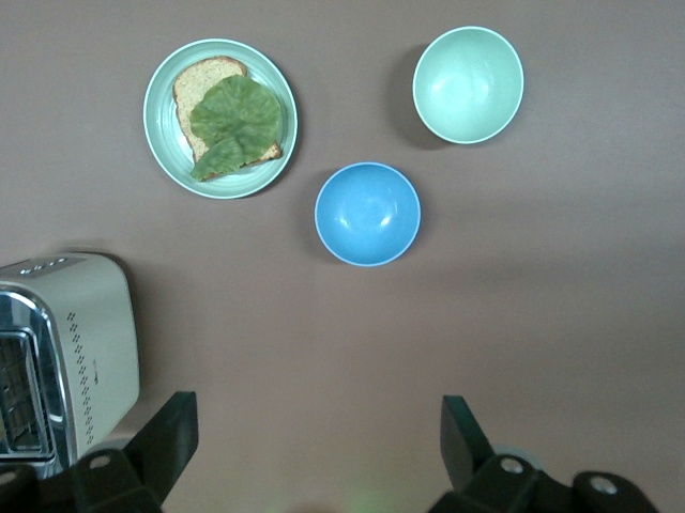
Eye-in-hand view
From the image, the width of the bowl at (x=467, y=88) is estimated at 13.6 cm.
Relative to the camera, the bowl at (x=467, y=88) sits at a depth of 54.2 cm.
